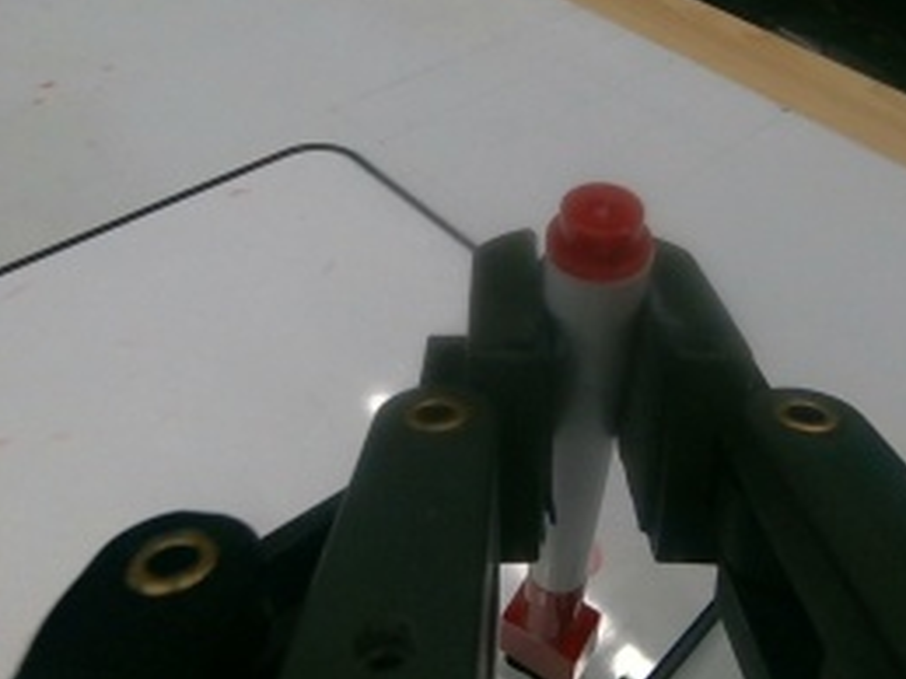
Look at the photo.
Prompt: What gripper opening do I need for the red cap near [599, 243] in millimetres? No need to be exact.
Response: 11 millimeters

